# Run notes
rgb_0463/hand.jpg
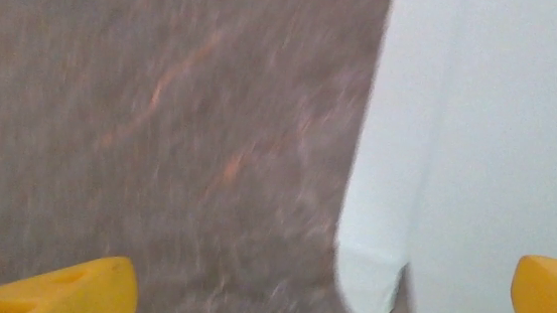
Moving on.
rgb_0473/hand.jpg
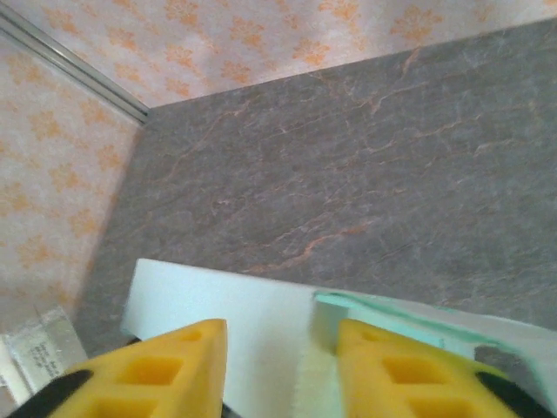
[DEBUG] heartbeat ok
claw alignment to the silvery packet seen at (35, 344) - left: 10.7 centimetres and down: 4.5 centimetres
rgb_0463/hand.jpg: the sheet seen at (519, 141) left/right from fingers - right: 8.9 centimetres
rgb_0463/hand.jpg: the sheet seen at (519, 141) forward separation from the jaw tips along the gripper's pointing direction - 8.8 centimetres
